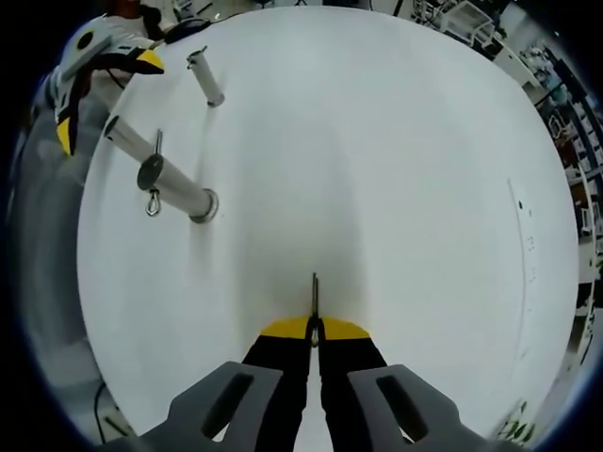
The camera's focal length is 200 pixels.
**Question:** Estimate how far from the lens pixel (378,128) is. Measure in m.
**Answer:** The depth is 0.15m.

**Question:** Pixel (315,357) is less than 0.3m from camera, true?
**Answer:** Yes

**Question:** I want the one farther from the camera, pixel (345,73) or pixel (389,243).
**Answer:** I think pixel (345,73).

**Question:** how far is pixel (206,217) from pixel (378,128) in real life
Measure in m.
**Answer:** Close to 0.16m.

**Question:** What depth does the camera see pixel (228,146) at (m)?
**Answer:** Approximately 0.14m.

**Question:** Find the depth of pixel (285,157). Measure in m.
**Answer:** Pixel (285,157) sits about 0.14m away.

